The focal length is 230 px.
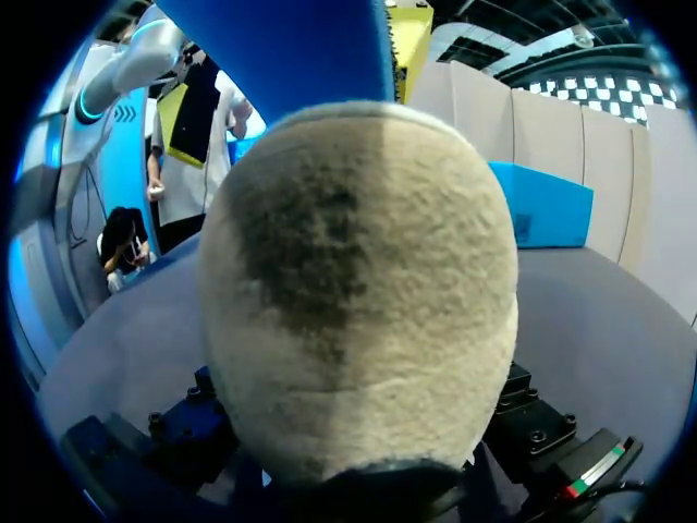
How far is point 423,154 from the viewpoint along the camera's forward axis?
0.043 meters

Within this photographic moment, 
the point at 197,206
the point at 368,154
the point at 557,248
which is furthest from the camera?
the point at 197,206

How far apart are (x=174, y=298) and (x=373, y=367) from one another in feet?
0.908

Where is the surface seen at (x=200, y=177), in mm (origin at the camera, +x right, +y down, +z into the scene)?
(-688, -383, 733)

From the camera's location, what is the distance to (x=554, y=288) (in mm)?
210

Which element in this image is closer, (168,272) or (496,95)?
(168,272)

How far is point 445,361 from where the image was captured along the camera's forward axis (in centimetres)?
4.7

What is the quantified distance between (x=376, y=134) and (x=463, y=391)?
0.062 metres

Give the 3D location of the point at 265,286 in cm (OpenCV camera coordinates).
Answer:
(-2.1, 0.4, 4.6)

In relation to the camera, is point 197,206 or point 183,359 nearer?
point 183,359

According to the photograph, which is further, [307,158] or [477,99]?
[477,99]

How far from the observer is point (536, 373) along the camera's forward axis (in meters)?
0.112

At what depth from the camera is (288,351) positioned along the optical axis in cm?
4.4

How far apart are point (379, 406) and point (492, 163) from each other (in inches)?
16.29

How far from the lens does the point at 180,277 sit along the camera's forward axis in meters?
0.251

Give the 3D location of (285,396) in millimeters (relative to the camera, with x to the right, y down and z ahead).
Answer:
(-17, 28, 43)

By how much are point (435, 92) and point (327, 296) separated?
2014mm

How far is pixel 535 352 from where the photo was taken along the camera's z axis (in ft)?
0.427

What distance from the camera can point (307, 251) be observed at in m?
0.044

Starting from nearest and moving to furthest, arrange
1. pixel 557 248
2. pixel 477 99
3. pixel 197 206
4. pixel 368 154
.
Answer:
1. pixel 368 154
2. pixel 557 248
3. pixel 197 206
4. pixel 477 99

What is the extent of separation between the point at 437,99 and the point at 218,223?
1983 millimetres

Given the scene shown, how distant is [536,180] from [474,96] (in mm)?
1786

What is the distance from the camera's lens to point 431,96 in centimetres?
139.1
